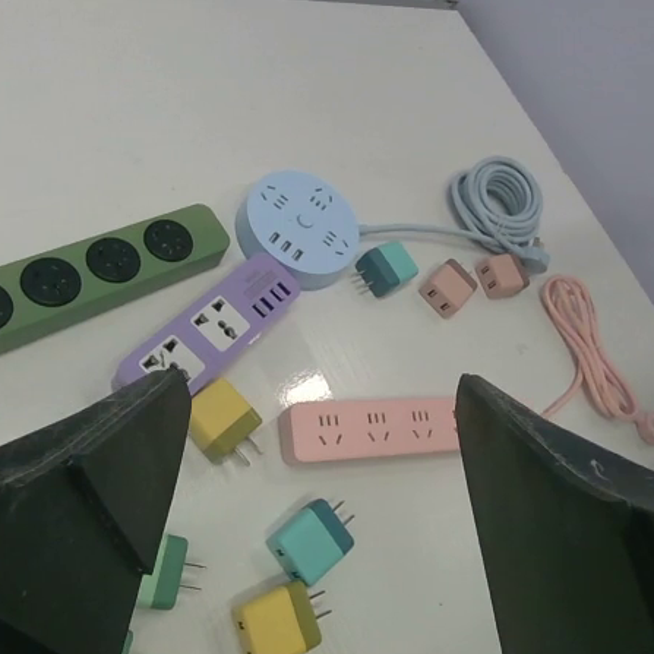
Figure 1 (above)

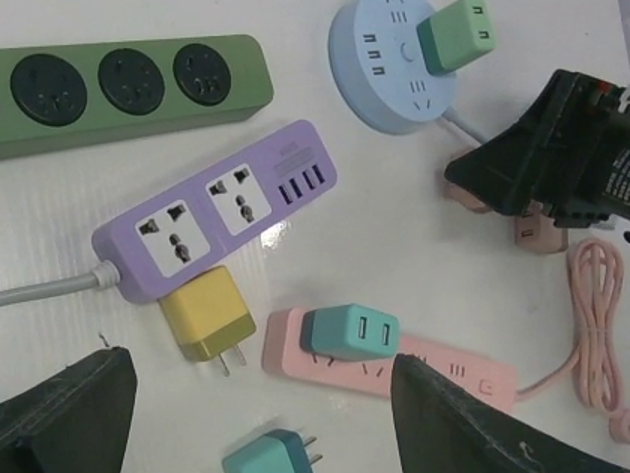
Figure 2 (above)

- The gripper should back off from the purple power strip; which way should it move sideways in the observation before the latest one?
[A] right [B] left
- A
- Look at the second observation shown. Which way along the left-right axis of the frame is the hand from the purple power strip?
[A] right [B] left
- A
